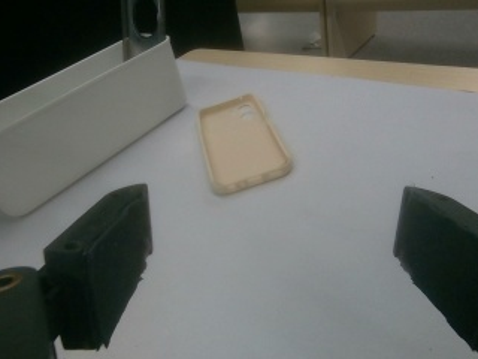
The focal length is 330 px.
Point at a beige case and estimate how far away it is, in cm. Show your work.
Pixel: (247, 156)
Edges: (204, 155), (275, 131)
Apparent span = sqrt((275 - 204)^2 + (155 - 131)^2) = 75 px
Real span ≈ 8.4 cm
Distance = focal length * real span / apparent span = 330 * 8.4 / 75 = 37.0 cm
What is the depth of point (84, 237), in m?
0.067
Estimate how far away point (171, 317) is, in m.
0.229
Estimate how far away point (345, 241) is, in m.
0.242
